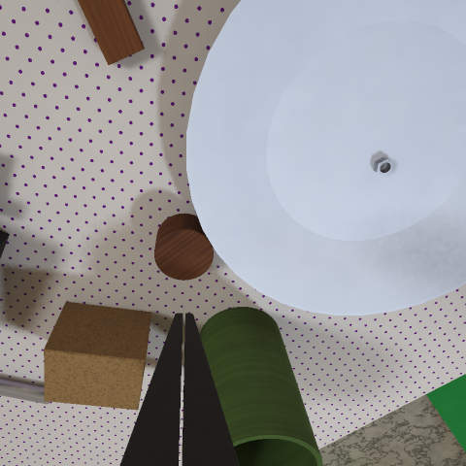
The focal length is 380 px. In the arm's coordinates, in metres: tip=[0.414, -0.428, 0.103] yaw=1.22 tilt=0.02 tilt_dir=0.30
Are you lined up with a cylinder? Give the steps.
Cylinder: pixel (183, 248)
Spot straight below the gripper: (184, 182)
Offset right in the picture ≈ 0.000 m
Offset up in the picture ≈ -0.034 m
Picture right, in the arm's axes = (cos(yaw), sin(yaw)) = (cos(1.22), sin(1.22)) = (0.344, 0.939)
Picture up, in the arm's axes = (-sin(yaw), cos(yaw)) = (-0.939, 0.344)
Move = offset right × picture right + offset up × picture up = 0.000 × (0.344, 0.939) + (-0.034) × (-0.939, 0.344) = (0.032, -0.012) m
Goal = tip + move = (0.414, -0.428) + (0.032, -0.012) = (0.446, -0.440) m
Distance to move = √(0.032² + (-0.012)²) = 0.034 m
Lined up (within 0.02 m)? 0.034 ≥ 0.02, so no
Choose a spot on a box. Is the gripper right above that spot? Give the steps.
Box: pixel (96, 356)
Spot straight below the gripper: (184, 182)
Offset right in the picture ≈ -0.055 m
Offset up in the picture ≈ -0.101 m
Picture right, in the arm's axes = (cos(yaw), sin(yaw)) = (cos(1.22), sin(1.22)) = (0.344, 0.939)
Picture up, in the arm's axes = (-sin(yaw), cos(yaw)) = (-0.939, 0.344)
Move = offset right × picture right + offset up × picture up = -0.055 × (0.344, 0.939) + (-0.101) × (-0.939, 0.344) = (0.076, -0.086) m
Goal = tip + move = (0.414, -0.428) + (0.076, -0.086) = (0.490, -0.514) m
Distance to move = √(0.076² + (-0.086)²) = 0.115 m
Lined up (within 0.02 m)? 0.115 ≥ 0.02, so no
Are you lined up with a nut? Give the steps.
Nut: pixel (386, 169)
Spot straight below the gripper: (184, 182)
Offset right in the picture ≈ 0.127 m
Offset up in the picture ≈ 0.013 m
Picture right, in the arm's axes = (cos(yaw), sin(yaw)) = (cos(1.22), sin(1.22)) = (0.344, 0.939)
Picture up, in the arm's axes = (-sin(yaw), cos(yaw)) = (-0.939, 0.344)
Move = offset right × picture right + offset up × picture up = 0.127 × (0.344, 0.939) + 0.013 × (-0.939, 0.344) = (0.031, 0.124) m
Goal = tip + move = (0.414, -0.428) + (0.031, 0.124) = (0.445, -0.304) m
Distance to move = √(0.031² + 0.124²) = 0.128 m
Lined up (within 0.02 m)? 0.128 ≥ 0.02, so no
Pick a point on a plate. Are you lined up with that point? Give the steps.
Plate: pixel (323, 136)
Spot straight below the gripper: (184, 182)
Offset right in the picture ≈ 0.084 m
Offset up in the picture ≈ 0.033 m
Picture right, in the arm's axes = (cos(yaw), sin(yaw)) = (cos(1.22), sin(1.22)) = (0.344, 0.939)
Picture up, in the arm's axes = (-sin(yaw), cos(yaw)) = (-0.939, 0.344)
Move = offset right × picture right + offset up × picture up = 0.084 × (0.344, 0.939) + 0.033 × (-0.939, 0.344) = (-0.002, 0.090) m
Goal = tip + move = (0.414, -0.428) + (-0.002, 0.090) = (0.412, -0.338) m
Distance to move = √((-0.002)² + 0.090²) = 0.090 m
Lined up (within 0.02 m)? 0.090 ≥ 0.02, so no
